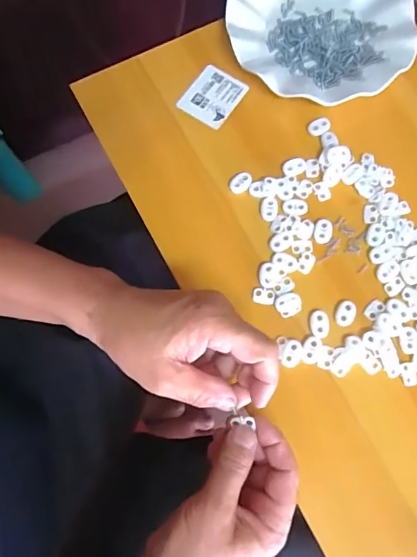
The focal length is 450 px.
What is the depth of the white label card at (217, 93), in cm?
44.7
